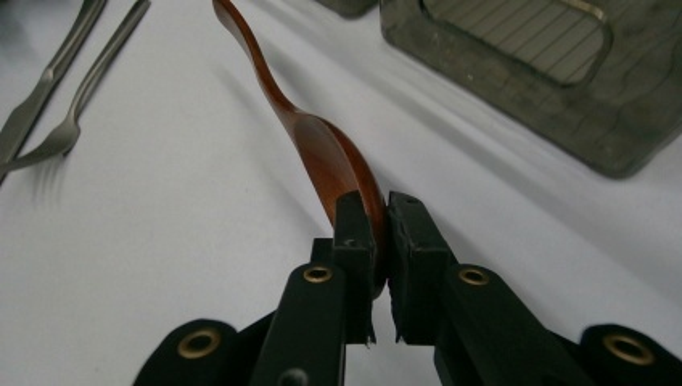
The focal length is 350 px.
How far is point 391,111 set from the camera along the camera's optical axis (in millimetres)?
185

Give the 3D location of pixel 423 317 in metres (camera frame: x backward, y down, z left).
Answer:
(-0.074, 0.027, -0.018)

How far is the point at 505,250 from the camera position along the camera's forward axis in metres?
0.139

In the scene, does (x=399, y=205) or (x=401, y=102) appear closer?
(x=399, y=205)

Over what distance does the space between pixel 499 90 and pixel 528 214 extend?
0.196ft

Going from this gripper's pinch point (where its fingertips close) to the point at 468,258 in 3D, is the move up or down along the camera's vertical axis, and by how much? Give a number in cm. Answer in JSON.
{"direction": "down", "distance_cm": 2.0}

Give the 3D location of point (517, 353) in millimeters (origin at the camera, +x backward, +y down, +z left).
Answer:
(-50, 23, -25)

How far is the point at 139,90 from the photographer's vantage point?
0.753 ft

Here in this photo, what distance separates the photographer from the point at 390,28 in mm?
197

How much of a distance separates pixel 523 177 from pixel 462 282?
0.346 feet

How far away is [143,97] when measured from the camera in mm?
225

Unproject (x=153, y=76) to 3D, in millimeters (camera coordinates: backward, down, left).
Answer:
(-234, -79, 126)

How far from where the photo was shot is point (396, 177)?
16.4cm

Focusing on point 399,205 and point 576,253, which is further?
point 576,253

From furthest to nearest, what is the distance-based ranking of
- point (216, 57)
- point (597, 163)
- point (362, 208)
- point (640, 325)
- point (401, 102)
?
point (216, 57) → point (401, 102) → point (597, 163) → point (640, 325) → point (362, 208)

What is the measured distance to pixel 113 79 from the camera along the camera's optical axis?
0.241 metres

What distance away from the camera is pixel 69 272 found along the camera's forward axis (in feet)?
0.552

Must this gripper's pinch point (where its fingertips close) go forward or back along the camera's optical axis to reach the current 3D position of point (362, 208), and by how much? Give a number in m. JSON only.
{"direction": "back", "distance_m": 0.020}

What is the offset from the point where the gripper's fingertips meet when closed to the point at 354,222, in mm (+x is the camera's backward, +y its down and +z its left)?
(28, 1, 5)

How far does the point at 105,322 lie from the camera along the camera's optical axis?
15.2 centimetres

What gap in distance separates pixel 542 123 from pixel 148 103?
0.733ft

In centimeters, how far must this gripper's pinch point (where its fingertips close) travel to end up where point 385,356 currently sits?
5.6

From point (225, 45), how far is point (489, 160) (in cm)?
18.6

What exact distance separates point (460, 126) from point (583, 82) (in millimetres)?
54

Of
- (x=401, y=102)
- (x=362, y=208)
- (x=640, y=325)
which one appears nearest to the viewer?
(x=362, y=208)

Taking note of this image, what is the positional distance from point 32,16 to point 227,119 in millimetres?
255

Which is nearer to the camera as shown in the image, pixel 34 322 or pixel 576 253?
pixel 576 253
